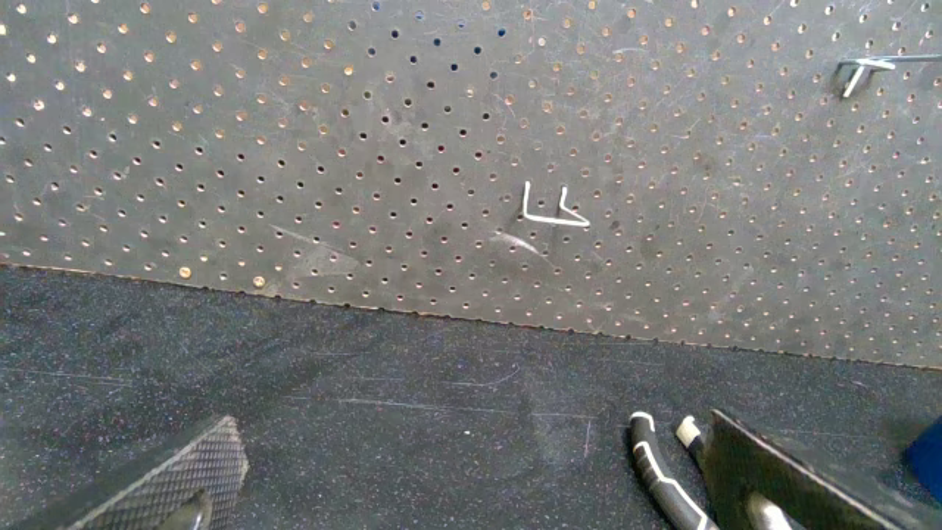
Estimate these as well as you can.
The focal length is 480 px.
| fingertips to the pegboard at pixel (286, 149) | 13.2 cm left, then 0.2 cm up, then 24.0 cm forward. |
